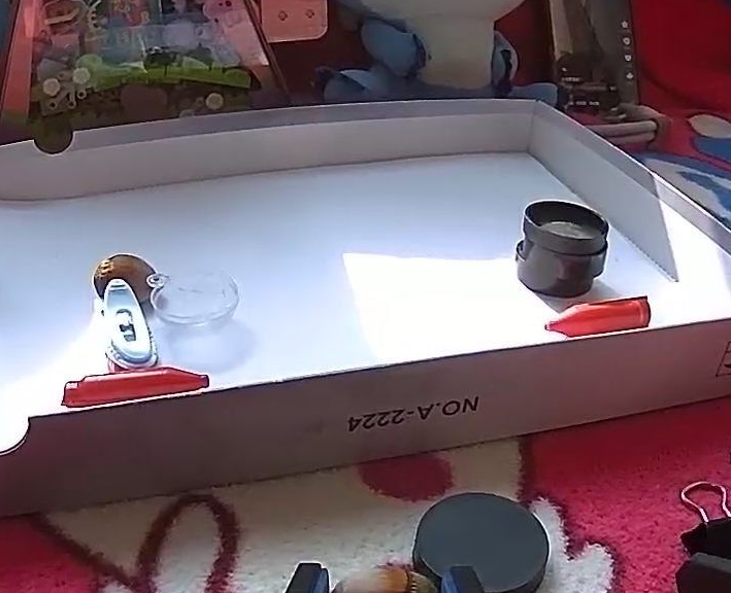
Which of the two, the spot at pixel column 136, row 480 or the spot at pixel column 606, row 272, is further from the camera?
spot at pixel column 606, row 272
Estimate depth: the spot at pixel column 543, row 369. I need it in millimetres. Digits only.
211
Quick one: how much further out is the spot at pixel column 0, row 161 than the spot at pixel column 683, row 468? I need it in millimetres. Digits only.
136
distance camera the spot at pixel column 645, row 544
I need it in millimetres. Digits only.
189
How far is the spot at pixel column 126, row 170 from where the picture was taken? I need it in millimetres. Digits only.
371
